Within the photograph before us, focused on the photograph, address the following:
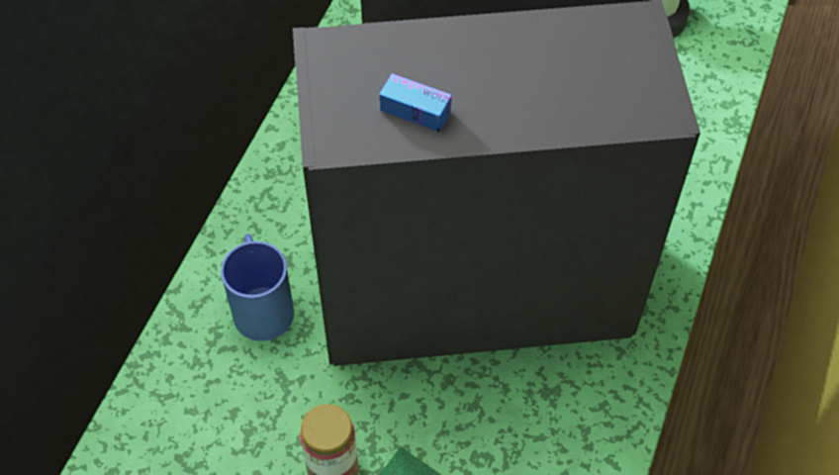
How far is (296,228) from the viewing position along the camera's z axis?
1642mm

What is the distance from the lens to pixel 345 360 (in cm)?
152.0

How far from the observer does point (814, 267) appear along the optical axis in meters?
2.190

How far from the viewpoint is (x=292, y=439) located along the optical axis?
147.5 cm

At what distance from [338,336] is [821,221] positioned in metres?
1.222

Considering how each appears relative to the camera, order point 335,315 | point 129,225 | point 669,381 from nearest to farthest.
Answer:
1. point 335,315
2. point 669,381
3. point 129,225

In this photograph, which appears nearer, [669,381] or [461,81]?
[461,81]

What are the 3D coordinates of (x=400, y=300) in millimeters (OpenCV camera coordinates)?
(-23, 73, 1406)

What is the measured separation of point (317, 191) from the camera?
1204mm

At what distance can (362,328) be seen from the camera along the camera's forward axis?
1452mm

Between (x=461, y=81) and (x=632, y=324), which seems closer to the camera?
(x=461, y=81)

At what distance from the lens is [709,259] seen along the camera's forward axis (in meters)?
1.616

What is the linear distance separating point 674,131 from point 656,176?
65 millimetres

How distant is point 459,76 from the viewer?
1.236 metres

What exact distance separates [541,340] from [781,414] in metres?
0.679

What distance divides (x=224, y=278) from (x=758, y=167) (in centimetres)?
146.4

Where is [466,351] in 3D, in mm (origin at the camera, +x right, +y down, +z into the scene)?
(60, 146, 1535)
